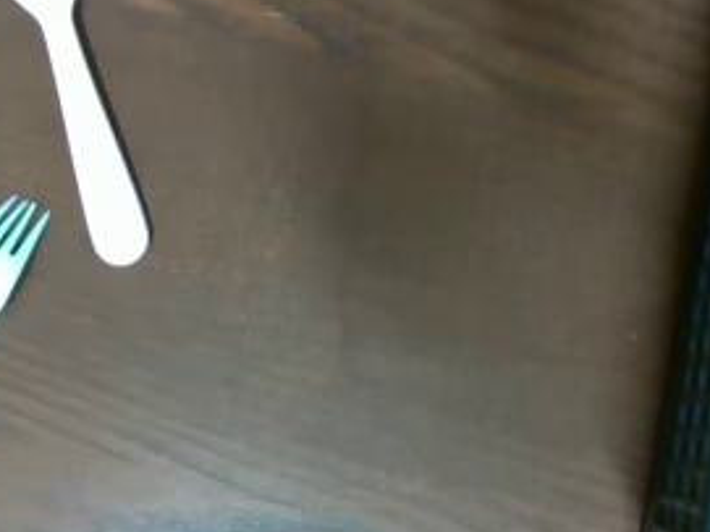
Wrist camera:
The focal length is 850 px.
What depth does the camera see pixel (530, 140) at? 0.348 m
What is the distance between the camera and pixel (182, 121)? 0.346 m
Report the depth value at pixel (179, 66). 0.349 m
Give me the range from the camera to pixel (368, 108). 0.349 m
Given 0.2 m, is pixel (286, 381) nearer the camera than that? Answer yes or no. no
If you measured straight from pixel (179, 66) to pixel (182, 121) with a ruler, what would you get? 0.023 m
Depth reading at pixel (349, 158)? 0.345 m
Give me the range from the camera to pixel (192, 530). 0.321 m
